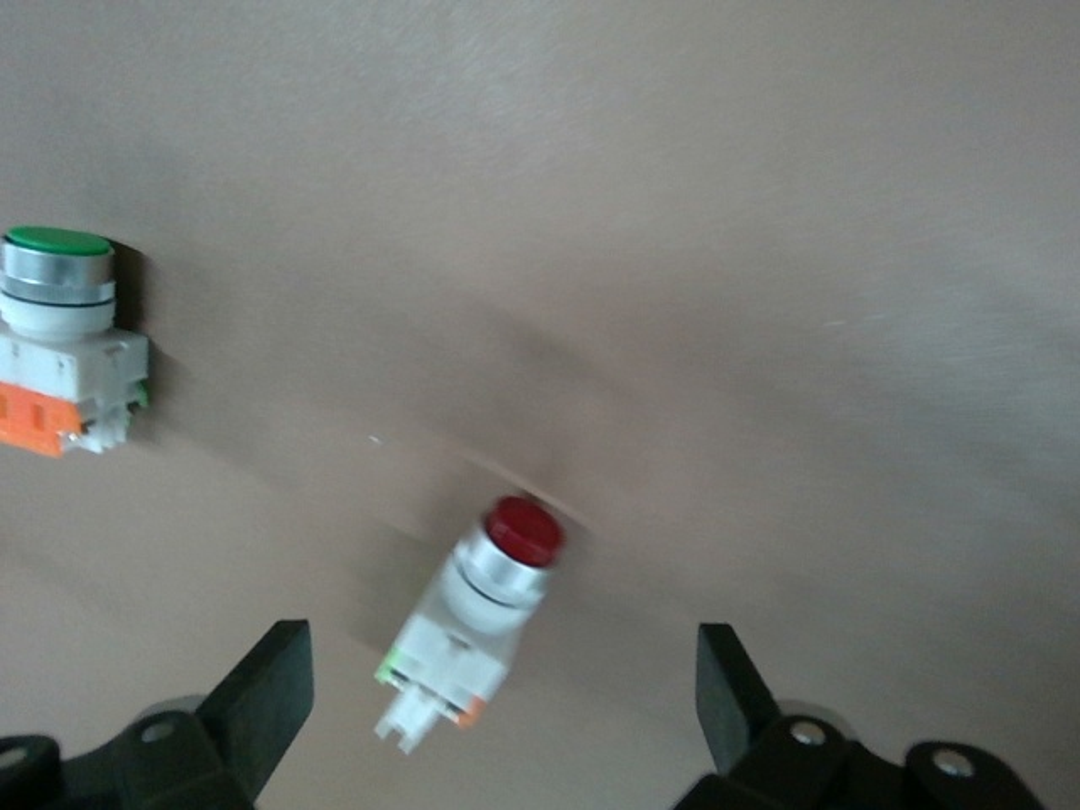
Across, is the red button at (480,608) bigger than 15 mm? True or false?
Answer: true
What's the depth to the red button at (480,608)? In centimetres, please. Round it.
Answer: Along the camera's viewing axis, the red button at (480,608) is 19 cm out.
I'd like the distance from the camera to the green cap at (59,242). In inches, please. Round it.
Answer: Seen from the camera, the green cap at (59,242) lies at a depth of 7 in.
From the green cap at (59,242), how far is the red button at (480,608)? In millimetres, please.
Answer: The real-world distance between the green cap at (59,242) and the red button at (480,608) is approximately 159 mm.
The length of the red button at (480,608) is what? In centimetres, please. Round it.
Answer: The longest visible dimension of the red button at (480,608) is 9 cm.
